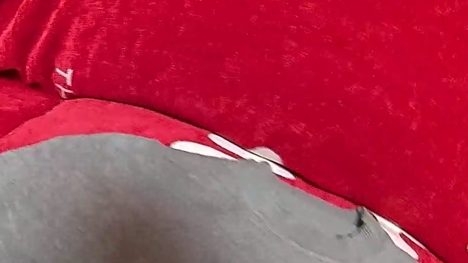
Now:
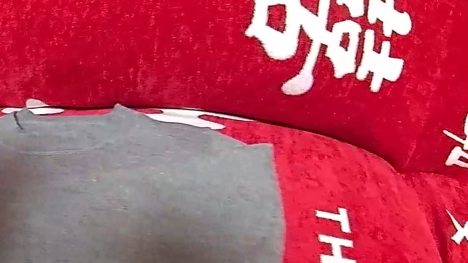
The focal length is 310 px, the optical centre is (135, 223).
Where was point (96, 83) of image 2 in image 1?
[357, 177]
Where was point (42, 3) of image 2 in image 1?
[366, 69]
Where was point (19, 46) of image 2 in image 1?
[311, 95]
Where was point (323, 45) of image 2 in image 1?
out of view
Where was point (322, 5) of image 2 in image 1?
out of view
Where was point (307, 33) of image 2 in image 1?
out of view
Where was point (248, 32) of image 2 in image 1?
out of view
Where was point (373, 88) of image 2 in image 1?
out of view
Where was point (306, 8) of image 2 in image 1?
out of view
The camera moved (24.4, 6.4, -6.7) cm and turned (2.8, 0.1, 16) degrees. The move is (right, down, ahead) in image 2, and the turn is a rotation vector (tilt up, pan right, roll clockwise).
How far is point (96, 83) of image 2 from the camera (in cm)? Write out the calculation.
Same point in image 1: (357, 177)
Lens distortion: too large to triangulate
Estimated depth ≈ 31.7 cm
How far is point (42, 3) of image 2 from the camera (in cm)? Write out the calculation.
Same point in image 1: (366, 69)
Lens distortion: too large to triangulate
Estimated depth ≈ 25.0 cm
